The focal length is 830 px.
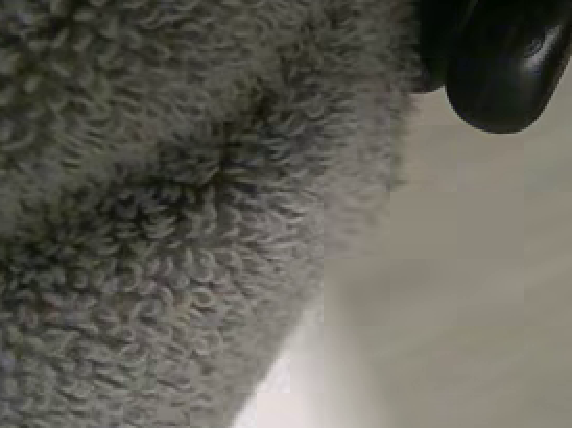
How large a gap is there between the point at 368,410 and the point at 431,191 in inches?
6.63

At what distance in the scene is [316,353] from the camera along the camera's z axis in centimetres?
63.0

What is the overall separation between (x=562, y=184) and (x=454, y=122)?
3.47 inches

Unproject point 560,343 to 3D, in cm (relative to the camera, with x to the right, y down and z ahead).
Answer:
(18.8, 8.9, 55.4)

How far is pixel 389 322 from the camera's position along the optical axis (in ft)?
1.984

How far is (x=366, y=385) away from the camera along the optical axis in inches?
24.18

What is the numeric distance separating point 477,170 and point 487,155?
13 mm

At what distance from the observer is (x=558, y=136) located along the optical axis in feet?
1.792

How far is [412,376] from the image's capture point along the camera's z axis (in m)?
0.600

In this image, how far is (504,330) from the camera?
0.570 meters

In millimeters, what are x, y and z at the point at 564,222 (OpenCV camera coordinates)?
(190, 6, 548)

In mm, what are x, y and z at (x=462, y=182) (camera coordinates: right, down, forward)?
(126, -22, 576)

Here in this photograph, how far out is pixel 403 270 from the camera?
0.598m

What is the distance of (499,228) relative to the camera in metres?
0.567

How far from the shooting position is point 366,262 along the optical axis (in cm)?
61.1
